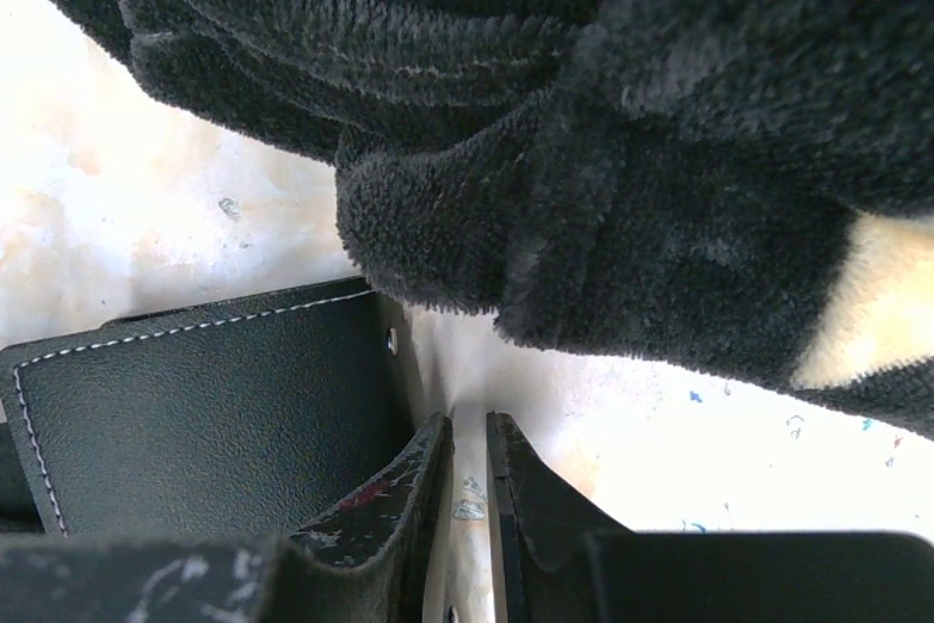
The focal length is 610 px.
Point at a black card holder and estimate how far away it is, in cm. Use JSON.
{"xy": [208, 417], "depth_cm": 12.7}
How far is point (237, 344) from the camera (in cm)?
12.6
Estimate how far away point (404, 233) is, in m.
0.09
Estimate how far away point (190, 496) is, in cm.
12.8
